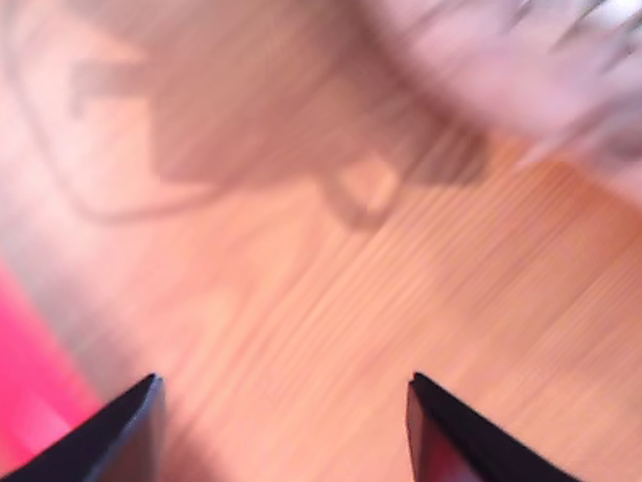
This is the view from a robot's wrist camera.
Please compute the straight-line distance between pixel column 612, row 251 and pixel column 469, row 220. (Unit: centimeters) roughly 5.6 cm
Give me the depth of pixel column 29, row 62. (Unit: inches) roughly 11.7 in
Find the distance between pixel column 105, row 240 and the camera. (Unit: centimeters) roughly 29.5 cm
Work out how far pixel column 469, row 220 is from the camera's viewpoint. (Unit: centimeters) roughly 29.8 cm
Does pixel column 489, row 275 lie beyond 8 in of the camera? yes
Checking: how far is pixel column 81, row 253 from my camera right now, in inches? roughly 11.6 in
